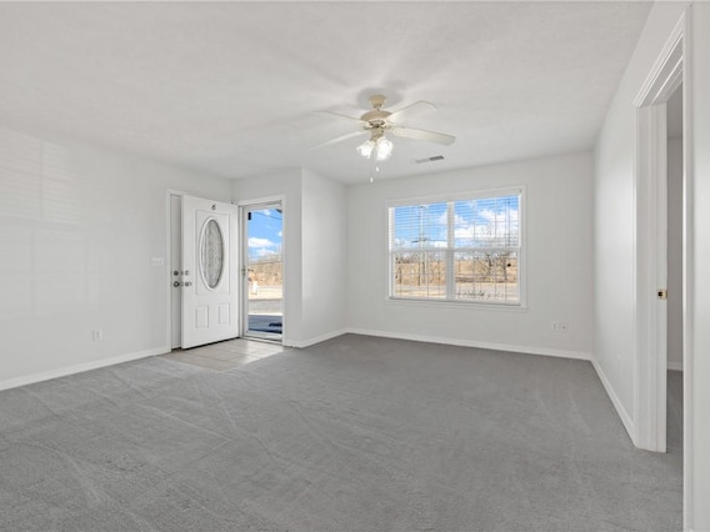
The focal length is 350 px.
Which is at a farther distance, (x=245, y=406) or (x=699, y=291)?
(x=245, y=406)

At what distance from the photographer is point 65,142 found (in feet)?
12.2

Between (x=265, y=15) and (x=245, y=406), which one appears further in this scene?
(x=245, y=406)

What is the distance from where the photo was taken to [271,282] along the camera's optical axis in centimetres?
1024

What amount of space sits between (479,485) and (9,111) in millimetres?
4762

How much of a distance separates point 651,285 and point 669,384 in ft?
7.40

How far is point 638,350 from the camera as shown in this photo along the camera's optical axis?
2.36 m

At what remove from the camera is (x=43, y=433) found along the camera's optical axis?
2.39 metres

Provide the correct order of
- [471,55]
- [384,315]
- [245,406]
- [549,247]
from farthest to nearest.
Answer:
[384,315], [549,247], [245,406], [471,55]

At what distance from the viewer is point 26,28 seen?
1.98m

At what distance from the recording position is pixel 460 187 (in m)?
5.32

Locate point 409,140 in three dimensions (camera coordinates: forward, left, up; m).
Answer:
(4.01, -0.61, 1.42)

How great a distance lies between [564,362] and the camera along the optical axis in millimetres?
4407

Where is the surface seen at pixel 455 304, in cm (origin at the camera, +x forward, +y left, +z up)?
(537, -151, -58)

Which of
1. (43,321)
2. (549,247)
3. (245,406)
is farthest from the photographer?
(549,247)

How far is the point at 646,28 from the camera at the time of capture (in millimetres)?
2136

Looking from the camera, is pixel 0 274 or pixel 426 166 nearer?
pixel 0 274

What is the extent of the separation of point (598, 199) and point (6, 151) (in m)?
6.20

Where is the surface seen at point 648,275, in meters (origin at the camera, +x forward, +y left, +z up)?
(2.32, -1.85, -0.06)

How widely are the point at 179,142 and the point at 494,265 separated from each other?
4.46 m

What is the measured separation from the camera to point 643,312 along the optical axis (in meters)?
2.33

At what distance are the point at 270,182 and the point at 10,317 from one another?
346cm

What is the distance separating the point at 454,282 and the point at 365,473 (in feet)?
12.6
